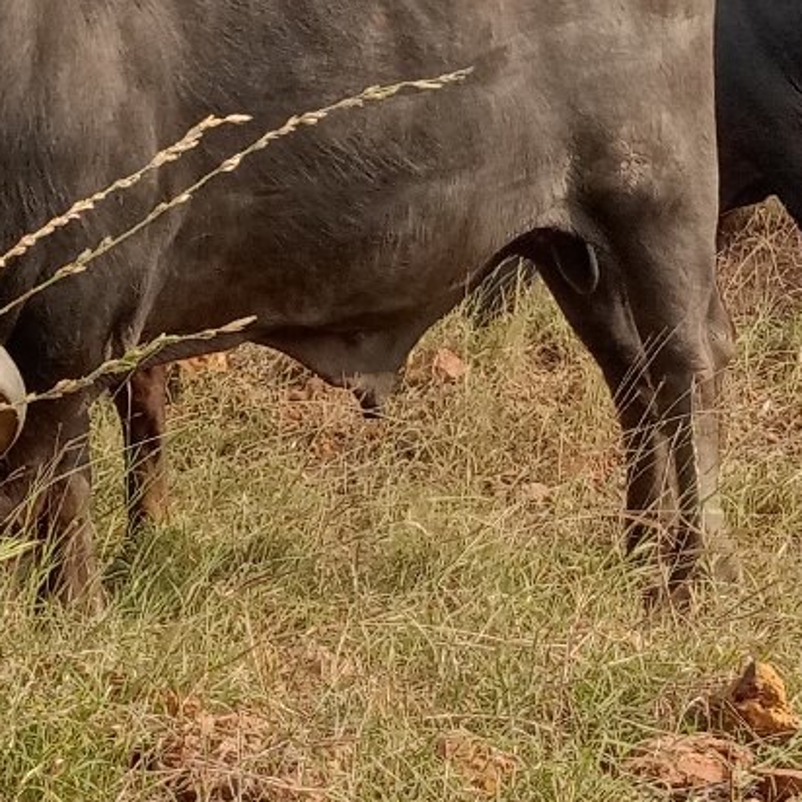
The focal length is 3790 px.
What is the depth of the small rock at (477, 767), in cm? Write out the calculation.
Opposite edges: (437, 739), (510, 781)
True span ≈ 14.9 cm
Span in the image = √((510 − 437)² + (781 − 739)²) = 84 px
Depth = focal length × true span / span in the image = 3790 × 14.9 / 84 = 672.3 cm
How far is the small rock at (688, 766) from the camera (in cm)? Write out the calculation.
Opposite edges: (624, 764), (752, 760)
True span ≈ 23.3 cm
Span in the image = √((752 − 624)² + (764 − 760)²) = 128 px
Depth = focal length × true span / span in the image = 3790 × 23.3 / 128 = 689.9 cm
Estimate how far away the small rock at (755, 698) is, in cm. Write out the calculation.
Opposite edges: (720, 716), (799, 716)
True span ≈ 15.1 cm
Span in the image = 799 − 720 = 79 px
Depth = focal length × true span / span in the image = 3790 × 15.1 / 79 = 724.4 cm
